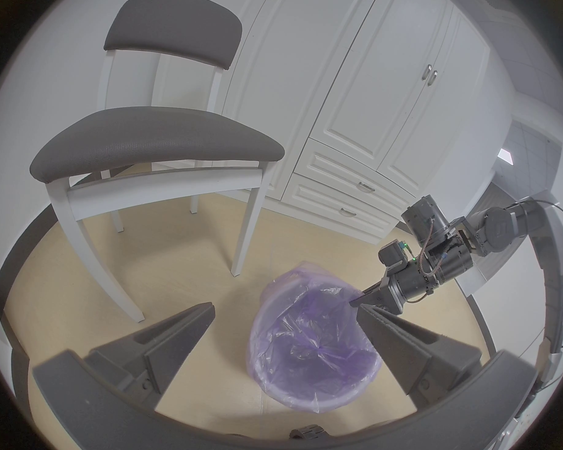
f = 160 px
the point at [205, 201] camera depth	30.5 inches
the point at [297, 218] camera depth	37.6 inches
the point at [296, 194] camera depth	33.3 inches
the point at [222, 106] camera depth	22.6 inches
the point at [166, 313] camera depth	13.5 inches
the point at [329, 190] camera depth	32.1 inches
